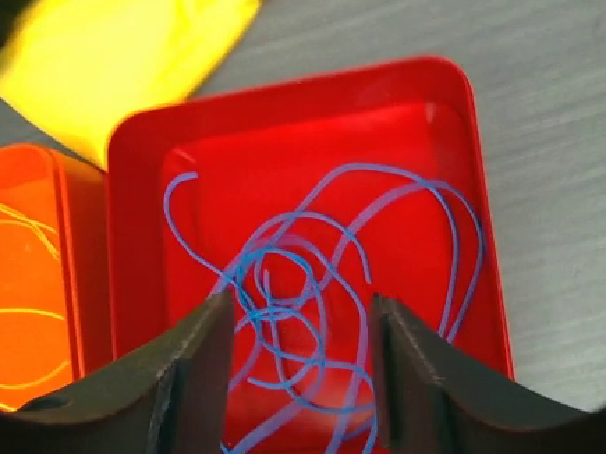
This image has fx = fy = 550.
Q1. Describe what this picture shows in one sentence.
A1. A gripper's dark fingers reach over a red tray holding tangled blue strands, with an orange container and something yellow beside it on a grey surface.

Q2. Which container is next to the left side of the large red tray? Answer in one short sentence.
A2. An orange container is next to the left side of the large red tray.

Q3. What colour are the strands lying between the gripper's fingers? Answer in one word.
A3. Blue

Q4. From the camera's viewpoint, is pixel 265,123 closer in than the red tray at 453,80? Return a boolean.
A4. false

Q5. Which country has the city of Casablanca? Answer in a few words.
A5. Morocco

